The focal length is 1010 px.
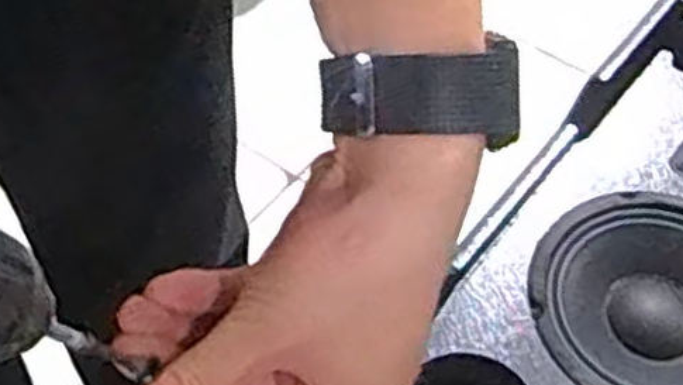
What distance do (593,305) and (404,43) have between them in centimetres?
34.4

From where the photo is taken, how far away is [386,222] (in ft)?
1.027

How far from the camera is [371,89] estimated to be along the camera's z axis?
0.314m

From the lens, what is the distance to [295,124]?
4.360 feet

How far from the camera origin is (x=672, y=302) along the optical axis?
24.46 inches

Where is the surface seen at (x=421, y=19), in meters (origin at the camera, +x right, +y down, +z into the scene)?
(0.025, -0.055, 0.317)

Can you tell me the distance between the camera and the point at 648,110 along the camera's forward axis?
0.707 meters

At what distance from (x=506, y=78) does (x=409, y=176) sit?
4.7cm

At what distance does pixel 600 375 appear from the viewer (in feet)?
1.871

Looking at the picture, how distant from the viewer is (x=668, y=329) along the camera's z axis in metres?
0.615

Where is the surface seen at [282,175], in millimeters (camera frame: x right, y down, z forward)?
(-76, -22, 1337)

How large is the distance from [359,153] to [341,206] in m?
0.018

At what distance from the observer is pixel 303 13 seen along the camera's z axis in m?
1.269

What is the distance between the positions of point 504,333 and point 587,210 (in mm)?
113

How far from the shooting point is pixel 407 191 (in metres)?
0.313

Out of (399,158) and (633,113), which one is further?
(633,113)

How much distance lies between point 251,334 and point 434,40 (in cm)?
11.0

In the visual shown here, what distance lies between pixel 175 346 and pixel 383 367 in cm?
6.9

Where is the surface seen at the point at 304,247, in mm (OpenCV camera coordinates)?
(-11, 17, 324)
